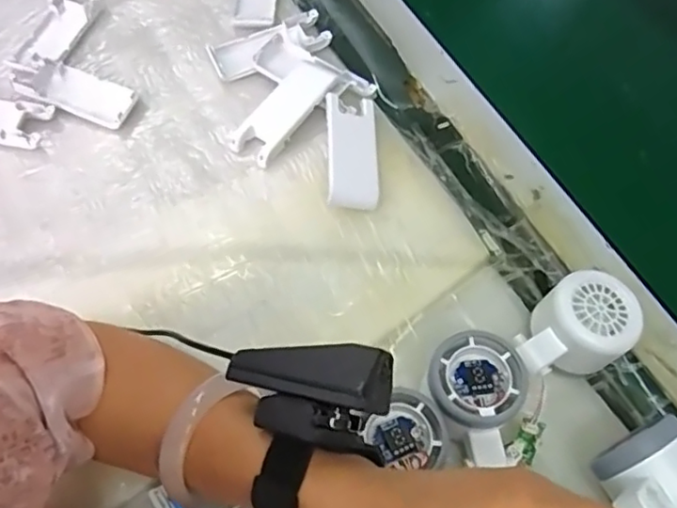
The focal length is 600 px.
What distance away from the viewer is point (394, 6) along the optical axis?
57.0cm

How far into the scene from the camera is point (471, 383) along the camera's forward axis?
362 mm

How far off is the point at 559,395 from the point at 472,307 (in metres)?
0.082

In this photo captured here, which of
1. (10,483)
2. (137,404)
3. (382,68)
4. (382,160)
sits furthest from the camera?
(382,68)

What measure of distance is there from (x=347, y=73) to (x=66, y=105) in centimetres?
23.5

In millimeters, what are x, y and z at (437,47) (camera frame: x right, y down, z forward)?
(90, -187, 546)

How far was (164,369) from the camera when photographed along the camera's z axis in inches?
12.55

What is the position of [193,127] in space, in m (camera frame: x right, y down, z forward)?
(-0.120, -0.104, 0.497)

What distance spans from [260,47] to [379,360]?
36.4 cm

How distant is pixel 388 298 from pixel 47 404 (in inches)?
9.11

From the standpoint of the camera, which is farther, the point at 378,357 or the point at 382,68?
the point at 382,68

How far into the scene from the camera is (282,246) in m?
0.443

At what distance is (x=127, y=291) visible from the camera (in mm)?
424

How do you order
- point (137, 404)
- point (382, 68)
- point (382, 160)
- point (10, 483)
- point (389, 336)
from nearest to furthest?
point (10, 483), point (137, 404), point (389, 336), point (382, 160), point (382, 68)

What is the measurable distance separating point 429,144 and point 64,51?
0.328 metres

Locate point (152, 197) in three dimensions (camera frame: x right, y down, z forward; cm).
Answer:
(-14.3, -4.4, 46.4)

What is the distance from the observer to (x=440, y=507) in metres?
0.218

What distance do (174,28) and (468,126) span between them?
277 millimetres

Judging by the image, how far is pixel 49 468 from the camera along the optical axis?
258mm

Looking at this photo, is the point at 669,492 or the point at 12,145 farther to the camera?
the point at 12,145

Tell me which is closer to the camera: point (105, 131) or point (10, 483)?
point (10, 483)

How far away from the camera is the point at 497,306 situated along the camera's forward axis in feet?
1.421

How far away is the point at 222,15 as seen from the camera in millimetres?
553
